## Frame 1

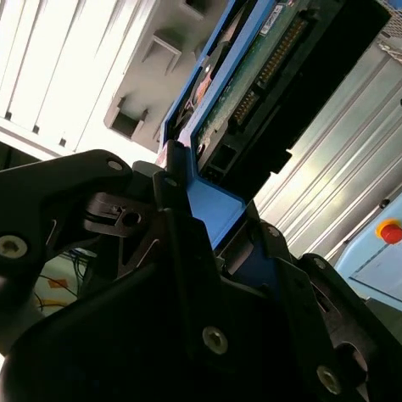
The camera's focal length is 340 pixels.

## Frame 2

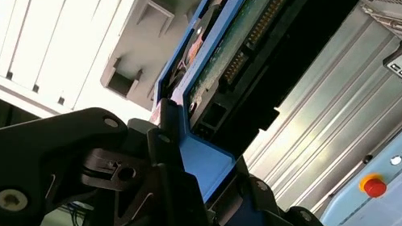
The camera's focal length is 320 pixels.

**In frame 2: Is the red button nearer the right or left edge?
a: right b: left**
a

